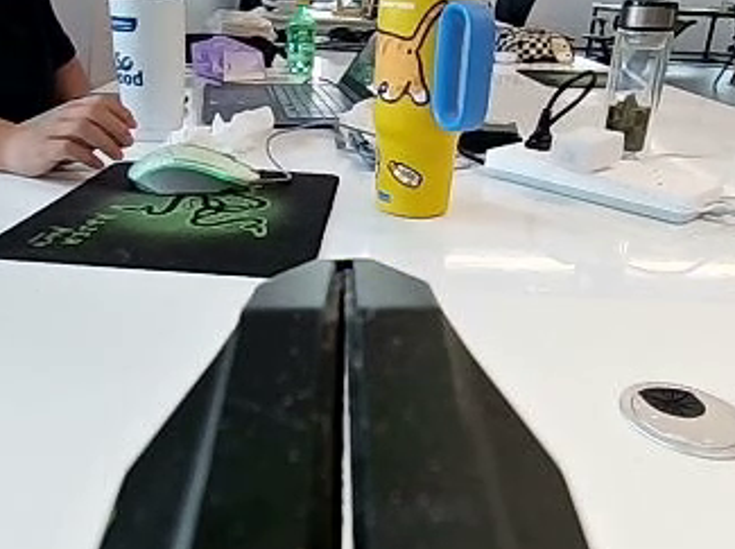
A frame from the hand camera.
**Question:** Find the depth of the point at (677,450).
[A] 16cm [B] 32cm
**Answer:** B

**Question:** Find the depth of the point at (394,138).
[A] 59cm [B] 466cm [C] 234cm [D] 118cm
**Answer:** A

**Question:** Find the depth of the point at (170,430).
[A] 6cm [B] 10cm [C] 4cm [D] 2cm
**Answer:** A

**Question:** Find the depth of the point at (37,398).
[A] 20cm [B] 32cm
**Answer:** B

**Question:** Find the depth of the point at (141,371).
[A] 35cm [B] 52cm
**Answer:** A

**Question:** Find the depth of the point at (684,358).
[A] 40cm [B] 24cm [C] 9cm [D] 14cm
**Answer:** A

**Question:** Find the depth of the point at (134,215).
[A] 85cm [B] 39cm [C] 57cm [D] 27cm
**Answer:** C

